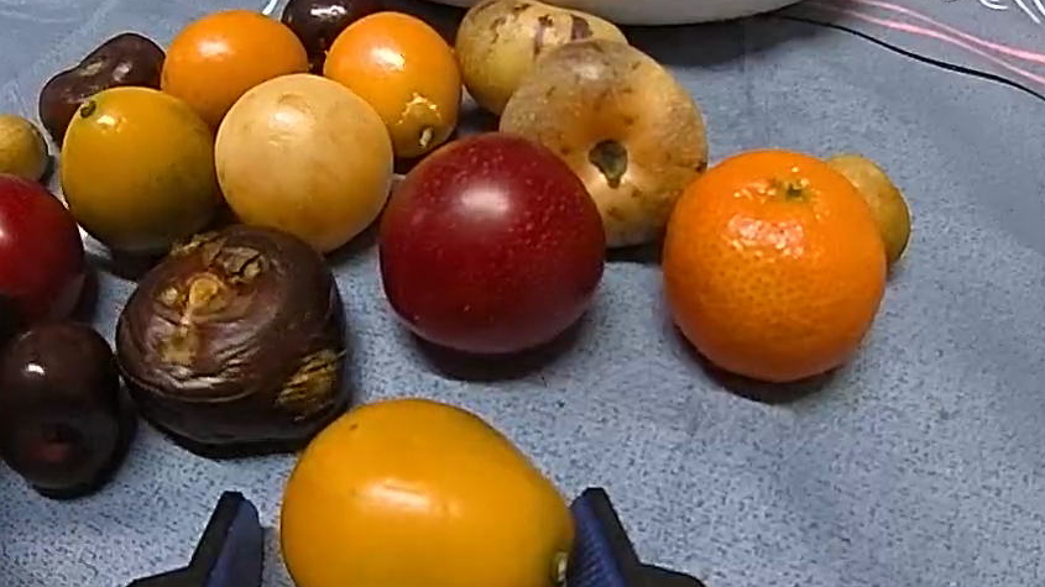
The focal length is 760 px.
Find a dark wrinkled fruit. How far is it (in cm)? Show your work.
Location: (229, 339)
Edge pixels: (118, 344), (344, 333)
Apparent size = √((344 - 118)² + (344 - 333)²) = 226 px
Actual size ≈ 4.1 cm
Distance from the camera = focal length × actual size / apparent size = 760 × 4.1 / 226 = 13.8 cm
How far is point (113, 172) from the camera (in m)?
0.149
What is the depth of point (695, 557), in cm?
12.1
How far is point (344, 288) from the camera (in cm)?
16.2
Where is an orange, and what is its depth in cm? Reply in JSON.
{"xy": [772, 261], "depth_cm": 12.1}
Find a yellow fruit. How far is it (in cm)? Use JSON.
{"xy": [422, 534], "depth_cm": 9.7}
